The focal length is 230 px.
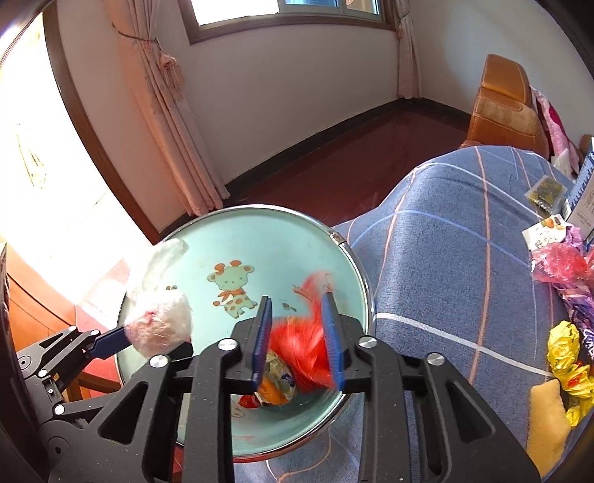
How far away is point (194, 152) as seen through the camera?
0.80 meters

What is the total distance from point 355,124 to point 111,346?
1891 millimetres

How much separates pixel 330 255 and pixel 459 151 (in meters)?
0.23

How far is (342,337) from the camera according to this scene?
8.2 centimetres

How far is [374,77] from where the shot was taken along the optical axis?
56.41 inches

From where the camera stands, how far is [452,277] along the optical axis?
0.420 ft

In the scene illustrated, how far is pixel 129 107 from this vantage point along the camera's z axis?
59.0 centimetres

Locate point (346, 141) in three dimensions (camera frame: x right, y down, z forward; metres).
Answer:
(0.377, -0.736, 1.507)

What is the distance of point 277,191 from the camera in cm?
122.7

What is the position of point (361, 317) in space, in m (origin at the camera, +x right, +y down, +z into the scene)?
(0.044, 0.048, 0.139)

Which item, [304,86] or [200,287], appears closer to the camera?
[200,287]

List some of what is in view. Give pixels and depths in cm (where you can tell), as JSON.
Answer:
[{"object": "pink bag", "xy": [561, 260]}, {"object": "blue checked cloth", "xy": [446, 260], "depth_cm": 13.7}, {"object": "crumpled clear plastic bag", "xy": [160, 323]}, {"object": "red plastic bag", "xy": [301, 346]}, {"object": "orange sofa", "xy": [501, 104]}, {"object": "yellow sponge", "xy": [546, 420]}]

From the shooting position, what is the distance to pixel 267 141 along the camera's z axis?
118.5cm

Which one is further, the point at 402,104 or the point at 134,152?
the point at 402,104

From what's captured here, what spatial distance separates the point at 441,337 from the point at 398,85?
2.46 meters

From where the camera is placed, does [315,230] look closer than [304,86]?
Yes

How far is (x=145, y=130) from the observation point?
0.69 metres

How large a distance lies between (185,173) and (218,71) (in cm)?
50.0
